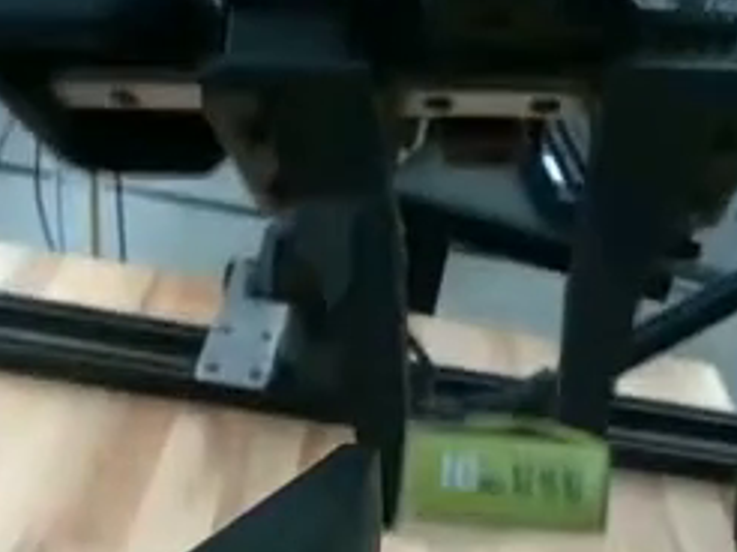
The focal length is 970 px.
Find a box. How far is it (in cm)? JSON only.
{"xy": [510, 478], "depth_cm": 13.9}
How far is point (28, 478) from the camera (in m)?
0.585
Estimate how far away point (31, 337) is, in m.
0.687
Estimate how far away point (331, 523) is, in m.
0.085
